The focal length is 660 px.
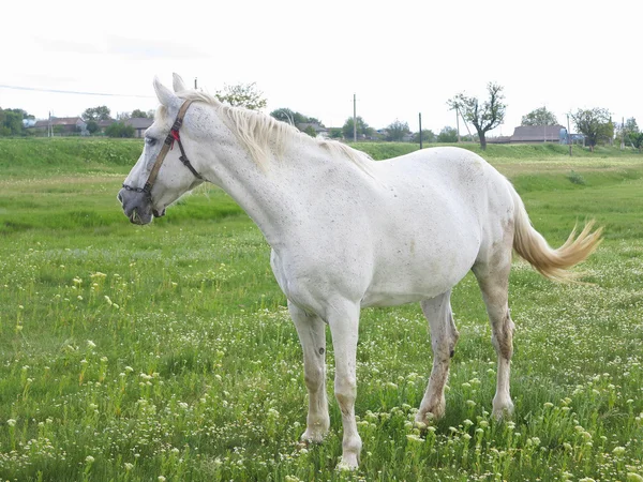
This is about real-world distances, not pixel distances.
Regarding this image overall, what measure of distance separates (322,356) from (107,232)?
47.9 feet

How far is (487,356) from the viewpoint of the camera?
26.3ft

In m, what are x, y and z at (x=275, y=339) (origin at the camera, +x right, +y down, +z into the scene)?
(-0.59, 1.26, 8.45)

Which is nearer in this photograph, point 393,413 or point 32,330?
point 393,413

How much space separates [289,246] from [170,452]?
5.63 ft

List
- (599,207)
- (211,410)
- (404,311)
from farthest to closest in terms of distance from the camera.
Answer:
(599,207), (404,311), (211,410)

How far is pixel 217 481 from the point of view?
4.51 m

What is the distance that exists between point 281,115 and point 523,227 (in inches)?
106

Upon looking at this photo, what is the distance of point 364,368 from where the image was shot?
7258 mm

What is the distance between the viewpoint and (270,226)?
192 inches

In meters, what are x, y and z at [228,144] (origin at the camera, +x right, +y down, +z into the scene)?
(-0.68, -0.72, 4.84)

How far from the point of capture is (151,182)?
4.86 metres

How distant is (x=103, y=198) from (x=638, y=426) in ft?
72.9

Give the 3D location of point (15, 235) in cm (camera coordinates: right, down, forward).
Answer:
(-811, -16, 1738)

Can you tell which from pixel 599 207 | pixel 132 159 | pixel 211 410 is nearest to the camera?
pixel 211 410

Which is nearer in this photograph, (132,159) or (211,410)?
(211,410)

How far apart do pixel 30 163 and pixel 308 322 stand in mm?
43915

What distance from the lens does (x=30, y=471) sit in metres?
4.61

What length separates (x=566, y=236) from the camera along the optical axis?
18344mm

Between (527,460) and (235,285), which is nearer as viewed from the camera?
(527,460)

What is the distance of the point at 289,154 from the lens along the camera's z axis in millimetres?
5008

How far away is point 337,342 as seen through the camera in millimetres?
4812

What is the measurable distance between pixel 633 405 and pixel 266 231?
12.6ft
